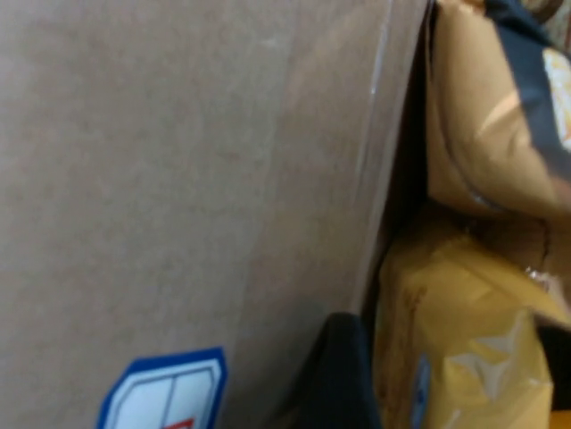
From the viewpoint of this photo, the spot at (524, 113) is 4.7 inches away.
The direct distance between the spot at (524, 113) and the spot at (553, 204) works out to 0.8 inches.
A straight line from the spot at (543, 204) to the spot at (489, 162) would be 0.6 inches long.
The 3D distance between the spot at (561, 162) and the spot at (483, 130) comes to 0.7 inches.
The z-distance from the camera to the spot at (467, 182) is 5.0 inches.
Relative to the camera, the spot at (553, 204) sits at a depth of 4.5 inches.
